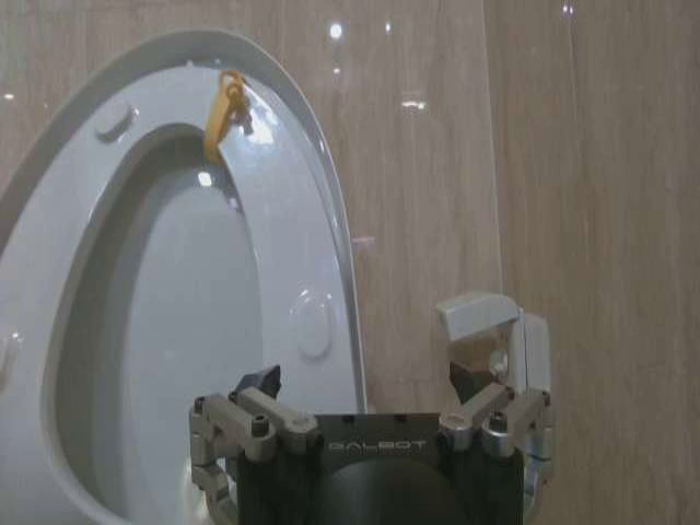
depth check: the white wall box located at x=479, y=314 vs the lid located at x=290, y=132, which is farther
My answer is the white wall box.

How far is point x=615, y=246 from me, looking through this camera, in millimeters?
About 455 mm.

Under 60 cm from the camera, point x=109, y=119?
Yes

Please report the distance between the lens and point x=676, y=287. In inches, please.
Roughly 14.5 in.

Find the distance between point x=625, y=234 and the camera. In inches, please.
It's roughly 17.2 in from the lens.

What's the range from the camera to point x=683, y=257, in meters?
Roughly 0.360 m.

